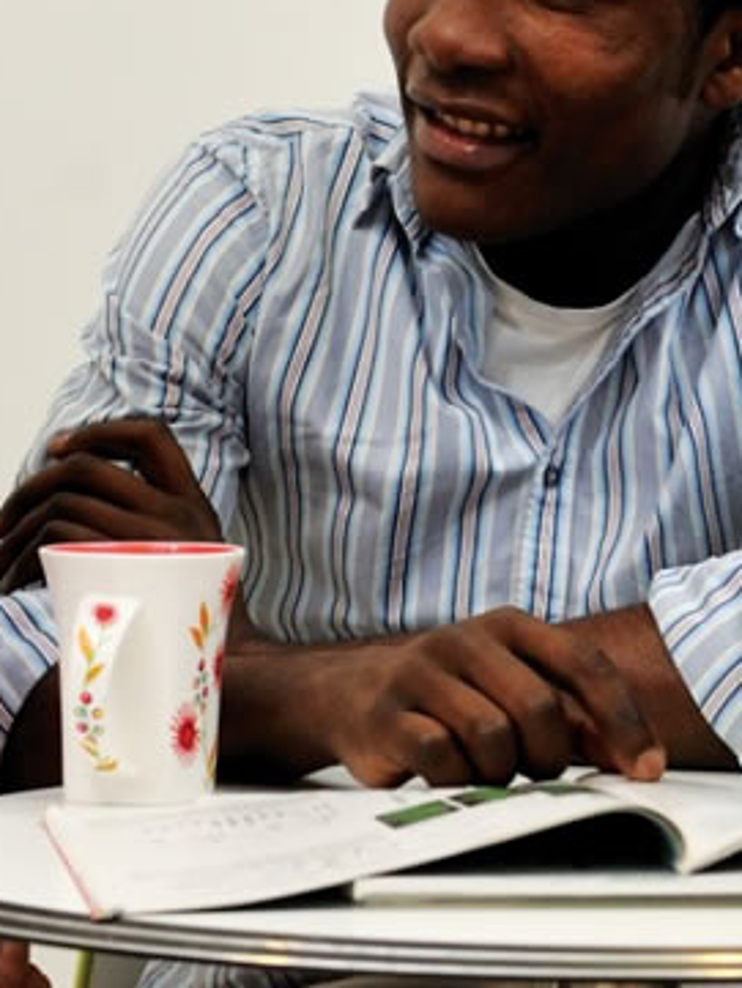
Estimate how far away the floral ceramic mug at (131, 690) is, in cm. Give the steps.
Opposite edges: (142, 543), (142, 806)
Real span ≈ 10.7 cm
Span in the image = 806 − 543 = 263 px
Focal length ≈ 5200 px
Depth = focal length × real span / span in the image = 5200 × 10.7 / 263 = 211.6 cm
